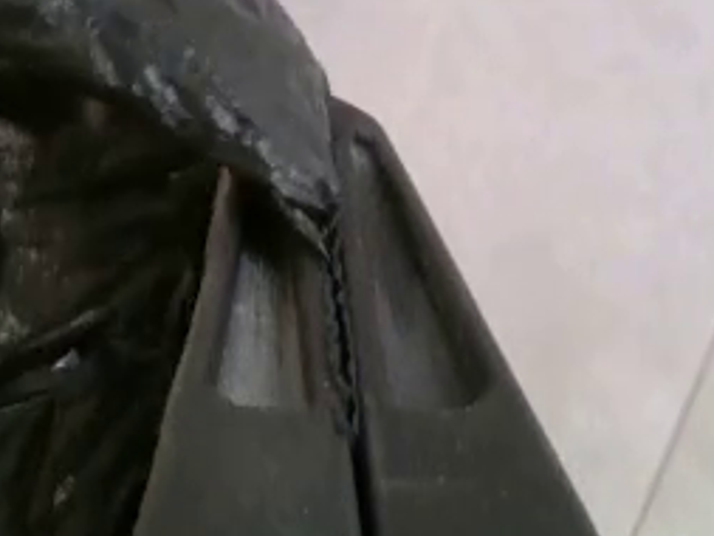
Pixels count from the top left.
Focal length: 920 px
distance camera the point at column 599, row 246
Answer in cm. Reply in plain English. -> From where the picture was taken, the point at column 599, row 246 is about 35.7 centimetres away.
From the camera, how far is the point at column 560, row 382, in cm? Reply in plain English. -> The z-distance from the camera to the point at column 560, row 382 is 36.2 centimetres.
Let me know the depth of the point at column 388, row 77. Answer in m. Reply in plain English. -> Measured from the camera, the point at column 388, row 77 is 0.359 metres away.
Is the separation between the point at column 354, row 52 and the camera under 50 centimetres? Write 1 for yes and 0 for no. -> 1
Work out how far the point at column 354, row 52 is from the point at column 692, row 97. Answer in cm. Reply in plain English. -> Measured point to point, the point at column 354, row 52 and the point at column 692, row 97 are 12.7 centimetres apart.
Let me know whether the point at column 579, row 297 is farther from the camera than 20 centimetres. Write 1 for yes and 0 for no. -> 1
